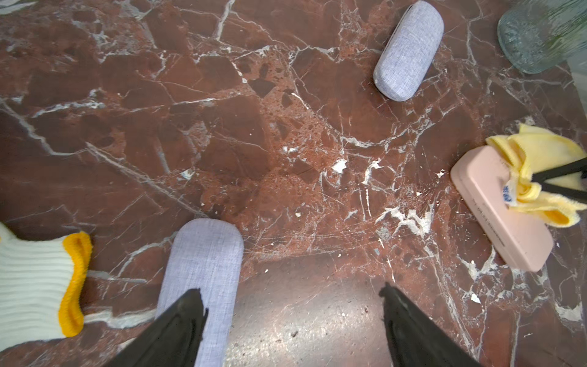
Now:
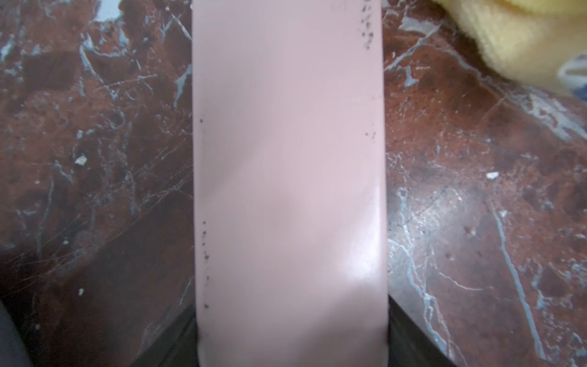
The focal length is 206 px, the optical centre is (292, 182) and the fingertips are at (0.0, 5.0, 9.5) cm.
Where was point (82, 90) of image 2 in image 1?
[313, 188]
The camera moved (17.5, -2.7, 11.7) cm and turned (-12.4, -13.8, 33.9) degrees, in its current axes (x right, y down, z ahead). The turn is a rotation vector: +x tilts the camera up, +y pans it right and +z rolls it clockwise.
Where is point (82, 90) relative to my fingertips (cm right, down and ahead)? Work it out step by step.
In image 1: (313, 188)
Lens distortion: small
With the camera's turn undone = (313, 188) rotated by (12.4, 13.8, -33.9) degrees = (350, 115)
Disparity in x = 350 - 82 = 268 px
Pixels from centre = 350 - 292 = 58 px
Depth = (focal length · move right - pixels from centre · move ahead) / disparity = (206 · 17.5 - 58 · 11.7) / 268 = (3605 - 678.6) / 268 = 2926.4 / 268 = 10.9 cm
Right of the camera ≈ -11.2 cm
Down from the camera ≈ -4.6 cm
Offset = (right, down, depth) - fingertips = (-11.2, -4.6, 10.9) - (0.0, 5.0, 9.5) = (-11.2, -9.6, 1.4) cm
Between the fingers? no
